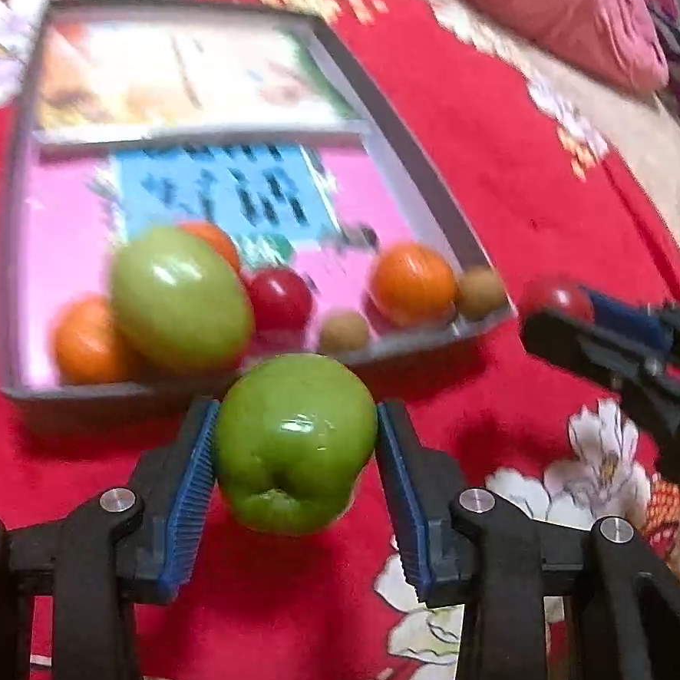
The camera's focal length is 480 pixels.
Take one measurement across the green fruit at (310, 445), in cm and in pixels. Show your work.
Real size ≈ 3.7 cm
Endpoints: (215, 433), (372, 454)
Apparent size = √((372 - 215)² + (454 - 433)²) = 158 px
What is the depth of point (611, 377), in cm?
12.7
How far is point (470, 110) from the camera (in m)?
0.373
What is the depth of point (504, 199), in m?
0.324
